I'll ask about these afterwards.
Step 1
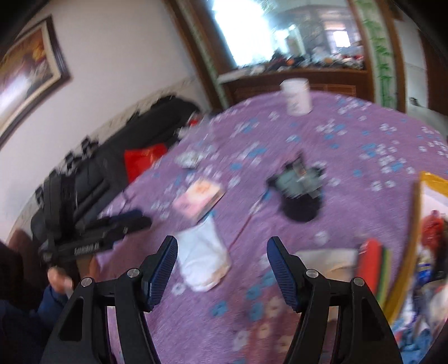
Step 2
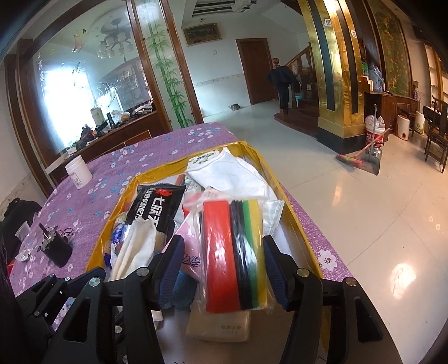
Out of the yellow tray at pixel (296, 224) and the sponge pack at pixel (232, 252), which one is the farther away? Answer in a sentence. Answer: Between the yellow tray at pixel (296, 224) and the sponge pack at pixel (232, 252), the greater distance from the camera belongs to the yellow tray.
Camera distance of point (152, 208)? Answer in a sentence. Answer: The depth of point (152, 208) is 0.193 m.
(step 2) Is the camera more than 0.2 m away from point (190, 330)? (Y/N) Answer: N
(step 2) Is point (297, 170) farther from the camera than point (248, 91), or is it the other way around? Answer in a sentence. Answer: Between point (297, 170) and point (248, 91), the more distant from the lens is point (248, 91).
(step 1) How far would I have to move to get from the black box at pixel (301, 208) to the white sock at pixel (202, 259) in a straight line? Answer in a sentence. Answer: The distance from the black box at pixel (301, 208) to the white sock at pixel (202, 259) is 0.133 m.
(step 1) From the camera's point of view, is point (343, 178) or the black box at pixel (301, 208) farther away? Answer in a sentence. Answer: Depth comparison of the black box at pixel (301, 208) and point (343, 178): the farther is point (343, 178).
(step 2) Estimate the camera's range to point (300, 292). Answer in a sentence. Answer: Point (300, 292) sits 0.061 m from the camera.
